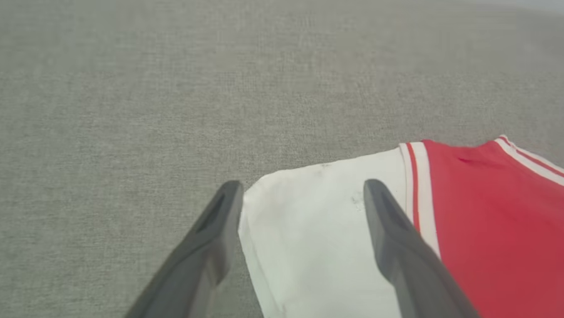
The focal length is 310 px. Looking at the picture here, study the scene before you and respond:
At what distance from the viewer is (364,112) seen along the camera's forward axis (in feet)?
0.782

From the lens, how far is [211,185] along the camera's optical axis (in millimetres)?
201

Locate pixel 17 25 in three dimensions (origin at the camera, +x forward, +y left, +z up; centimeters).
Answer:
(26.6, 21.6, 10.9)

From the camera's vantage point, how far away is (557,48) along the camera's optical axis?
1.036ft

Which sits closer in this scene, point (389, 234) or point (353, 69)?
point (389, 234)

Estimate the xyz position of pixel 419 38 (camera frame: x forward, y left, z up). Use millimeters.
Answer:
(292, -135, 119)

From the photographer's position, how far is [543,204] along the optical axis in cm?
20.2

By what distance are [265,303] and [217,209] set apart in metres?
0.104

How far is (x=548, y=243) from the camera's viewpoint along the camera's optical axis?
185mm

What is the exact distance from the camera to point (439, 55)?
0.924 feet

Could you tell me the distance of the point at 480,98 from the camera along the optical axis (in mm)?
258

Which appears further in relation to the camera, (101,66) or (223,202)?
(101,66)

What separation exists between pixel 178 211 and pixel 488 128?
9.76 inches

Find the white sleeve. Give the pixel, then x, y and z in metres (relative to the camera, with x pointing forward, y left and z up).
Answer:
[316, 265], at (0.180, -0.020, -0.063)

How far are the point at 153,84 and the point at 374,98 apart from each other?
171mm

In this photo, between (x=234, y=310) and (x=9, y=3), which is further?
(x=9, y=3)

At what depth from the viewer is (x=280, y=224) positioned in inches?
7.52

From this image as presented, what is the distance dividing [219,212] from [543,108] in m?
0.319
